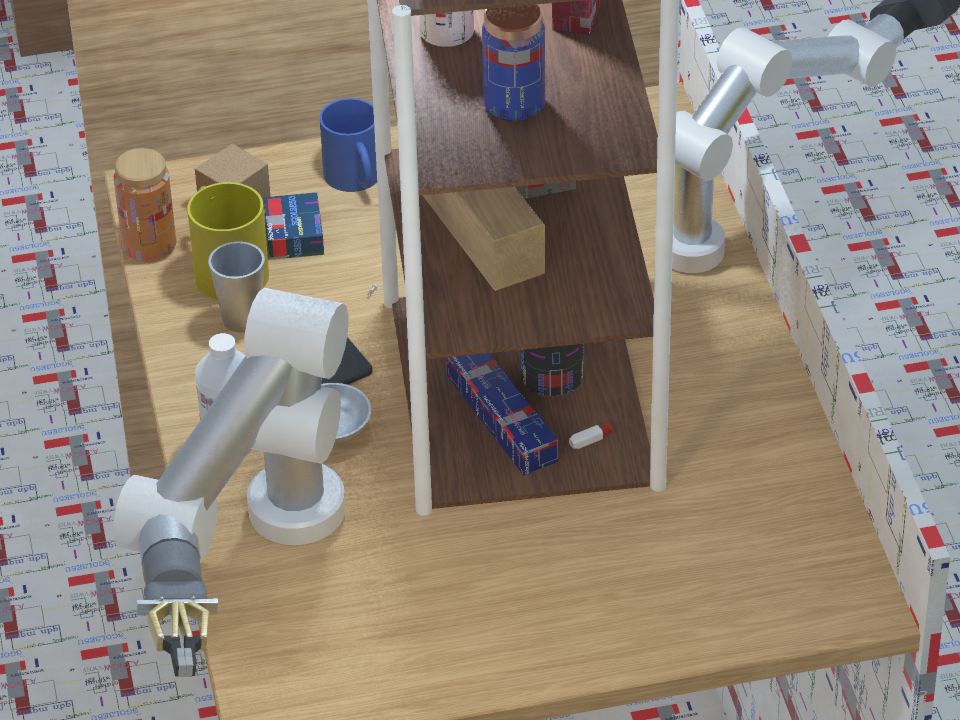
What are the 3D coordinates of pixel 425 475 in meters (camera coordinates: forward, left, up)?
(3.665, 0.061, -0.130)

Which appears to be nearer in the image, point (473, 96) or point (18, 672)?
point (473, 96)

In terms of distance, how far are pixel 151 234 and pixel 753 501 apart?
83.6cm

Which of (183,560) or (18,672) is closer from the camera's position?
(183,560)

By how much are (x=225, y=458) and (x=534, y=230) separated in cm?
42.4

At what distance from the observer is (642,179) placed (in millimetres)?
4138

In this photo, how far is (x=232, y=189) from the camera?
3.977 meters

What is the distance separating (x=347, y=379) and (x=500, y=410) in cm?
20.8

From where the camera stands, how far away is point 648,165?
3414 mm

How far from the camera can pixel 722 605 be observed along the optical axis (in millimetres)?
3598

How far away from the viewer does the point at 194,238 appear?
3941mm

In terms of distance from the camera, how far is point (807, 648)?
3549mm

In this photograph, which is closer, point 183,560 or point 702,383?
point 183,560

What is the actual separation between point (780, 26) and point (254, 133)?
174.6 centimetres

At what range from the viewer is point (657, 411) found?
3643mm

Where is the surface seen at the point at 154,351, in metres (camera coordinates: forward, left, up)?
(3.920, 0.393, 0.010)

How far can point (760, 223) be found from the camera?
398.0 cm
